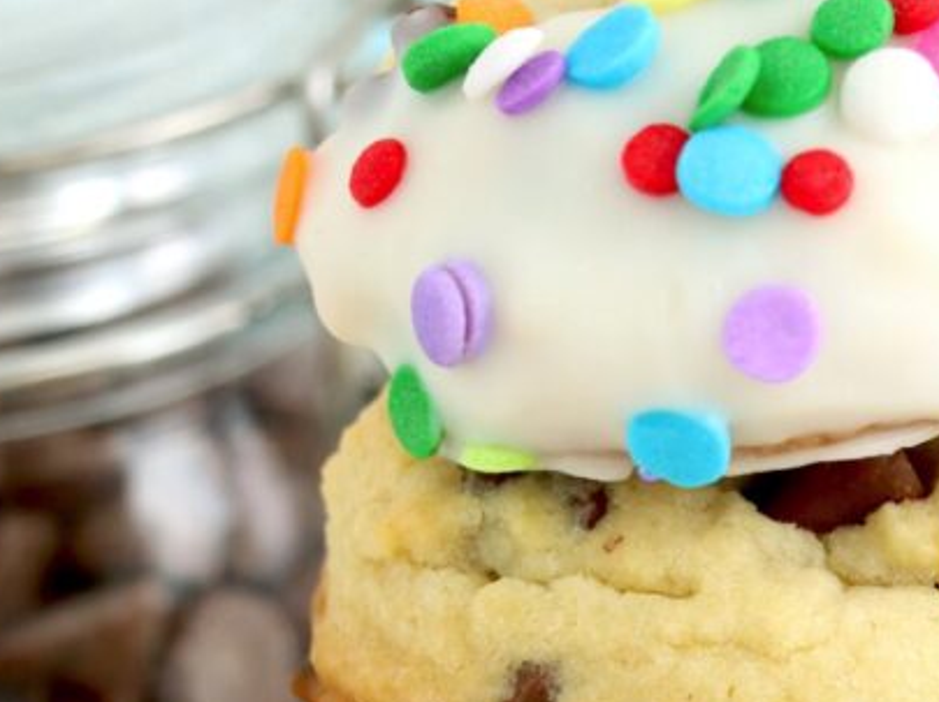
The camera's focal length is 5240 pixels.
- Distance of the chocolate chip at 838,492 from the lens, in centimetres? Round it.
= 35
